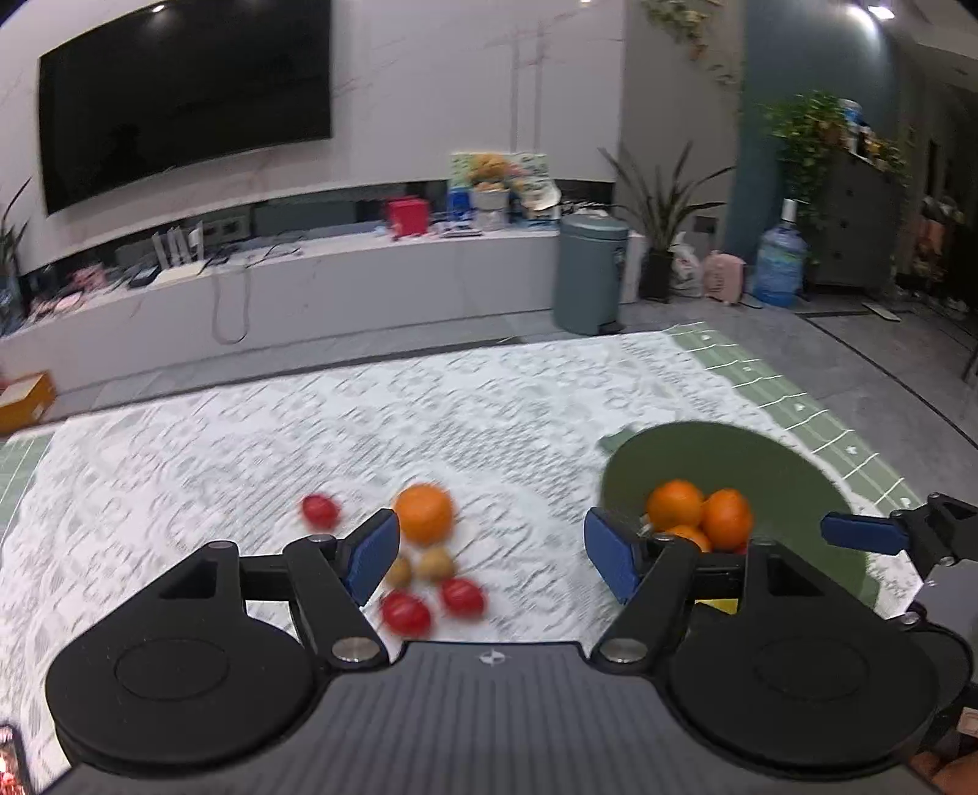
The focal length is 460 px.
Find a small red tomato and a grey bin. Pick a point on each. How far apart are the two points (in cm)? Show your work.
Small red tomato: at (463, 597), depth ≈ 27.0 cm
Grey bin: at (592, 244), depth ≈ 142.8 cm
Difference in the image plane ≈ 75.4 cm
Depth difference = 142.8 − 27.0 = 115.8 cm
Straight-line distance = √(difference in the image plane² + depth difference²) = √(75.4² + 115.8²) = 138.2 cm
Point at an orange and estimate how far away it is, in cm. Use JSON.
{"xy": [422, 509], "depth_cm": 31.6}
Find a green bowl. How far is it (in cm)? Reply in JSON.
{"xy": [786, 490], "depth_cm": 30.3}
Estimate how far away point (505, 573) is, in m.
0.31
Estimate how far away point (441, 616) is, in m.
0.28
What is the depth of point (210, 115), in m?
1.09
